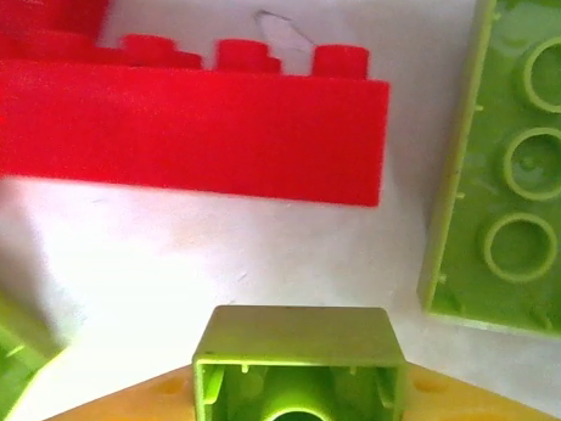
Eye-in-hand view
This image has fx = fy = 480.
### If you stretched a string from the small green brick @ column 297, row 397 straight to point column 134, row 364, how long would it be (cm)?
5.7 cm

### For this image, determine the depth of the small green brick @ column 297, row 397. I need it in cm.
7.6 cm

### What distance is point column 256, row 122 from the camera at (cm)?
7.2 cm

